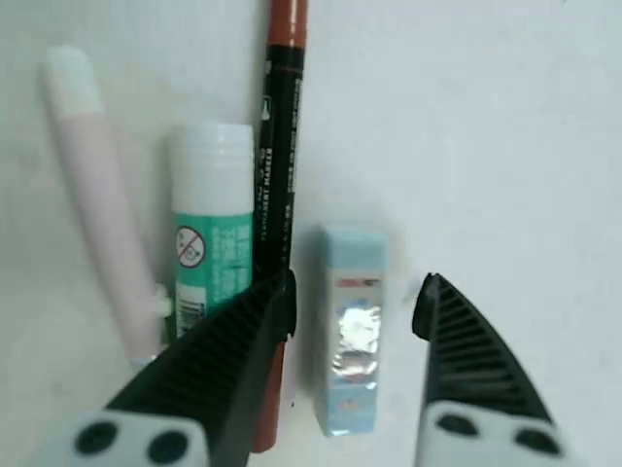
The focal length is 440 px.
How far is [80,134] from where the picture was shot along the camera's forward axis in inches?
4.85

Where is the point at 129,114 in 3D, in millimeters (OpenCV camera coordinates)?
(-52, -33, 130)

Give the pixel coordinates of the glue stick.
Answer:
[212,234]

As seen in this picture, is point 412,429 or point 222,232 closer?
point 222,232

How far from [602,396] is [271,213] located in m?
0.165

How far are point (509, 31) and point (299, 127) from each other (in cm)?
7.6

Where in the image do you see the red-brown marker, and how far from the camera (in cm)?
[277,146], 13.5 cm

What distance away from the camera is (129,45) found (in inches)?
4.96

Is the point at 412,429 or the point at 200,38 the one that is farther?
the point at 412,429

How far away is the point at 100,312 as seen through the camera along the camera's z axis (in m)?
0.150

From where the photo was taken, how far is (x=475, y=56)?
0.147 metres

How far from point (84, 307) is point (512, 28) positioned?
170mm

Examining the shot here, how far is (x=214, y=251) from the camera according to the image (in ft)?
0.413

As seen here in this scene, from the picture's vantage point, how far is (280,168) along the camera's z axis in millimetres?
136

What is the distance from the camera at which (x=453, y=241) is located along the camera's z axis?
0.163 metres

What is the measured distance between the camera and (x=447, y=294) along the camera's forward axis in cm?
13.5

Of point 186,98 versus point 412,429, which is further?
point 412,429

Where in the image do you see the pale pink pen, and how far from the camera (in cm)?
(98, 186), 12.7 cm

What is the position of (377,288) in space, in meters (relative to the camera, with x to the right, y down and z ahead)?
(0.023, 0.020, 0.142)

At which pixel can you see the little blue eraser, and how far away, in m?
(352, 332), 0.144 m
